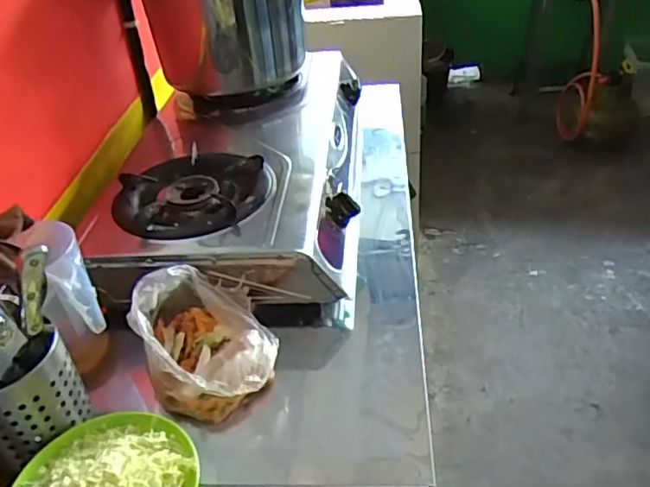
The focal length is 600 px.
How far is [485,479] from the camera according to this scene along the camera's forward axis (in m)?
1.412

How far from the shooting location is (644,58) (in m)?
2.484

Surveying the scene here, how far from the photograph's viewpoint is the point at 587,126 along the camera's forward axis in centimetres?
245.1

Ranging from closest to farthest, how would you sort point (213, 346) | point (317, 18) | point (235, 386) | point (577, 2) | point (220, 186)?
point (235, 386) < point (213, 346) < point (220, 186) < point (317, 18) < point (577, 2)

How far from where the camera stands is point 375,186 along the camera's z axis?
175.9cm

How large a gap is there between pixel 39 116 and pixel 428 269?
1398 mm

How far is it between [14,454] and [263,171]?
0.472 metres

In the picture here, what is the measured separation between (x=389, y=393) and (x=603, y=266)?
4.920 ft

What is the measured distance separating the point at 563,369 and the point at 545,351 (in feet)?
0.253

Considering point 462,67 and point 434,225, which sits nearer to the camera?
point 434,225

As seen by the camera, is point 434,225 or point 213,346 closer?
point 213,346

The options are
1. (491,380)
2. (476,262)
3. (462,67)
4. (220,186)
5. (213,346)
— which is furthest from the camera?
(462,67)

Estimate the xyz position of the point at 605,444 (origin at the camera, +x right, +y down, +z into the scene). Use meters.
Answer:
(0.684, 0.490, 1.467)

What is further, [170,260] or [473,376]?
[473,376]

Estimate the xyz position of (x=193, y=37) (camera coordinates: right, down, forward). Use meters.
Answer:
(-0.224, -0.350, 1.020)

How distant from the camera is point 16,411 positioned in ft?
1.848

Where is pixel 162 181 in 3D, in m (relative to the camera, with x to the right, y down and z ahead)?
(-0.233, -0.089, 0.866)

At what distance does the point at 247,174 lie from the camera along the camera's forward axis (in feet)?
2.772

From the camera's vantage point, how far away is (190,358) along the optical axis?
2.276 feet

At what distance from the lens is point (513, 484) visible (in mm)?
1400

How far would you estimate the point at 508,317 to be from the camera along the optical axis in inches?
71.80

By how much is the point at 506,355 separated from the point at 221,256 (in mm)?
1189

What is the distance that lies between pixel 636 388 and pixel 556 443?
0.290 m
